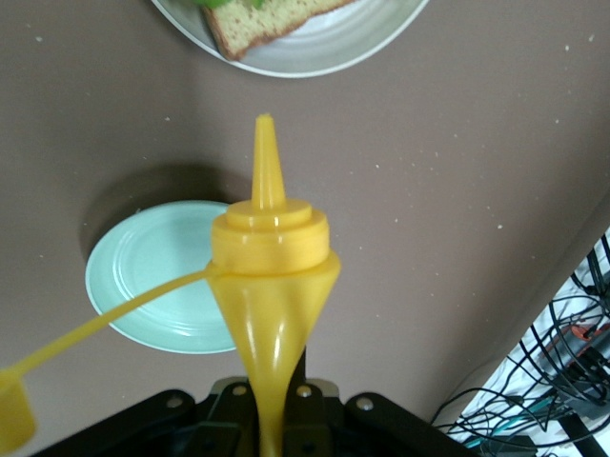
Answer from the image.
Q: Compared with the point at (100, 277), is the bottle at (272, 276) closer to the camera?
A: Yes
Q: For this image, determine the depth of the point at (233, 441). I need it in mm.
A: 89 millimetres
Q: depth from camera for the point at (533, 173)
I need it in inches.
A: 14.5 inches
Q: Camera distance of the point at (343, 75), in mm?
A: 277 millimetres
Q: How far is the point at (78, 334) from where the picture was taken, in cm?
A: 38.0 centimetres
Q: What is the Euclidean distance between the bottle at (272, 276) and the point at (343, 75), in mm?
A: 214 millimetres
